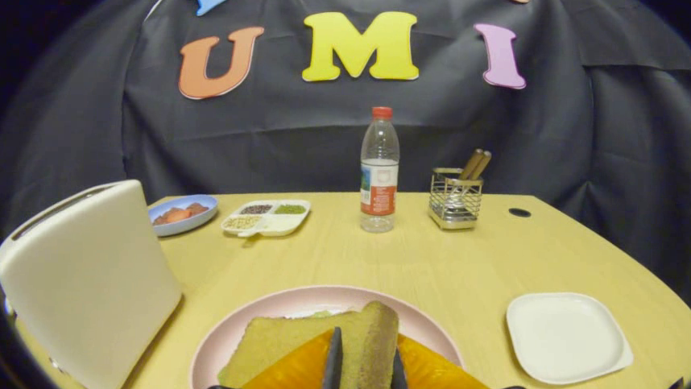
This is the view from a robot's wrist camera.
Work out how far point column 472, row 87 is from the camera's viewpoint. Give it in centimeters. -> approximately 69.5 centimeters
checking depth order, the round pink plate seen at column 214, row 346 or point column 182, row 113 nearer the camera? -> the round pink plate seen at column 214, row 346
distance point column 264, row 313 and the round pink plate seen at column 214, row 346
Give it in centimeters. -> approximately 6.9 centimeters
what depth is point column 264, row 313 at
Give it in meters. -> approximately 0.218 meters
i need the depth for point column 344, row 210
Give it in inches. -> approximately 22.2 inches
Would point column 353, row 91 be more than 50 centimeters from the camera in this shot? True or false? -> true
